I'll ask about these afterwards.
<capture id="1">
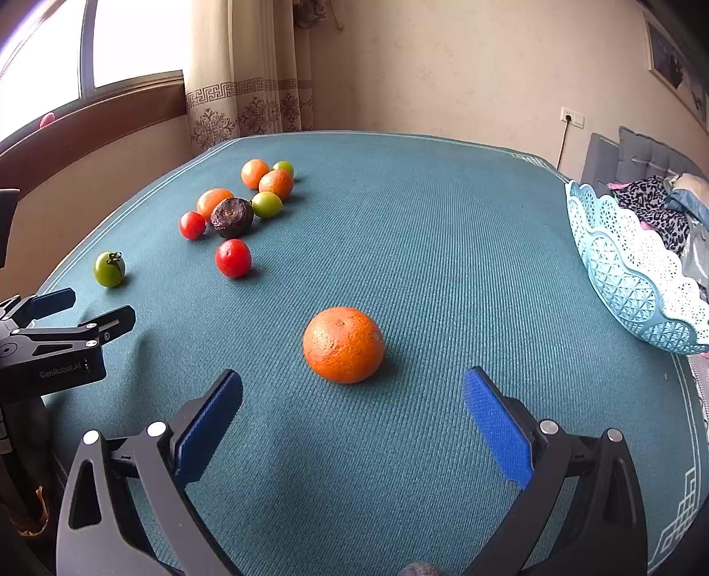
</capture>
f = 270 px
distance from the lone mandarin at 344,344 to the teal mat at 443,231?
approx 16.7 centimetres
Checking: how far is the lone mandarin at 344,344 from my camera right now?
It's 12.0 centimetres away.
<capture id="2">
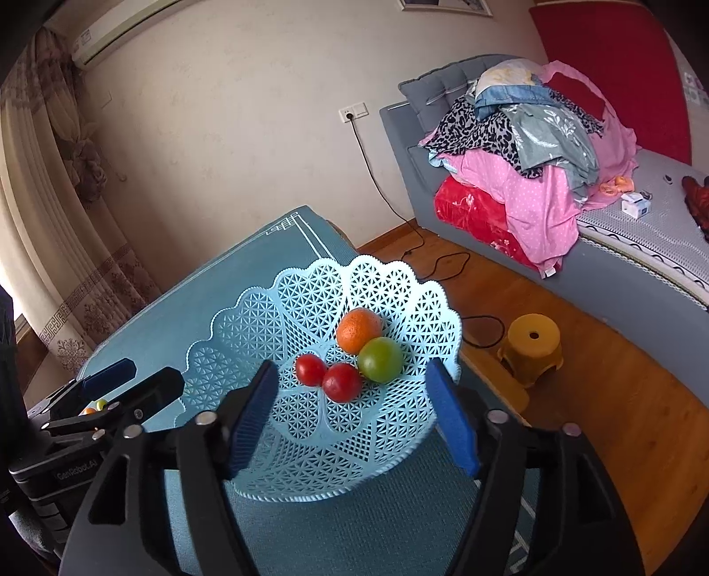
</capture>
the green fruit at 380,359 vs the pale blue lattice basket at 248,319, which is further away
The pale blue lattice basket is farther.
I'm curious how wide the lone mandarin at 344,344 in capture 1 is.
I'd put it at 3.8 centimetres.
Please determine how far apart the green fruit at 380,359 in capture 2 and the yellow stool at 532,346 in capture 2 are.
Just about 78.9 centimetres.
